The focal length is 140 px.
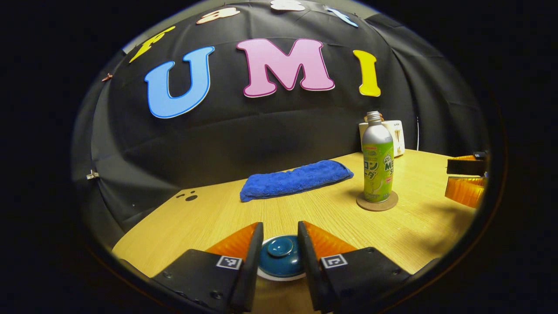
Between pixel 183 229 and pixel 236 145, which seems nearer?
pixel 183 229

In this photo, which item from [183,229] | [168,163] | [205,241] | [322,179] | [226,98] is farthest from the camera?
[168,163]

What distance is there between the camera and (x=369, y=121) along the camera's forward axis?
0.667ft

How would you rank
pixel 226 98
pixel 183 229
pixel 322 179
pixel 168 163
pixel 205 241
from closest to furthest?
pixel 205 241
pixel 183 229
pixel 322 179
pixel 226 98
pixel 168 163

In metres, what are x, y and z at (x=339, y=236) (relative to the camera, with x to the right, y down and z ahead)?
(0.094, 0.133, 0.173)

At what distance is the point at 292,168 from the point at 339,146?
0.243 meters

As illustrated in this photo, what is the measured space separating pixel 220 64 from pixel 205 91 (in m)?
0.134

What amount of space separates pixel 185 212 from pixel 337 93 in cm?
75.1

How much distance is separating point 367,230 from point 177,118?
2.185 feet

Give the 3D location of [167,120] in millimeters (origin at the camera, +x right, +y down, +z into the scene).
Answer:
(-443, -182, 403)

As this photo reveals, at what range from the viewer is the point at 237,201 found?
0.397 m

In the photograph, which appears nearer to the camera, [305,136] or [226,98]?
[226,98]

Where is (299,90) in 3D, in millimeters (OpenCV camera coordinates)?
(78, -304, 467)

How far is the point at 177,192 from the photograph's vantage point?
1.794ft

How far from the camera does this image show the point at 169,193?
534 mm

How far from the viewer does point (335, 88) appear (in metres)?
0.475

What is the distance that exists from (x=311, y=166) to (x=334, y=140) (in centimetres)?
18.2

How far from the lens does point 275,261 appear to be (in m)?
0.095

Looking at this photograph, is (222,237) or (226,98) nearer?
(222,237)

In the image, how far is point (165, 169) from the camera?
0.485 m

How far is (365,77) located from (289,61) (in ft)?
1.217

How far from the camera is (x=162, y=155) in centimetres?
45.6

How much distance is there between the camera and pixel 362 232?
162mm
